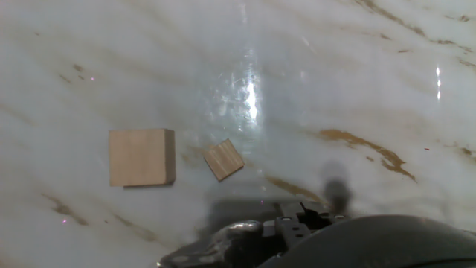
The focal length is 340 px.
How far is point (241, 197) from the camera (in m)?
0.347
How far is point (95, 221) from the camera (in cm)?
34.2
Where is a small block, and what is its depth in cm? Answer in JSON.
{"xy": [141, 147], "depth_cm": 30.0}
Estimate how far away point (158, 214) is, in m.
0.344
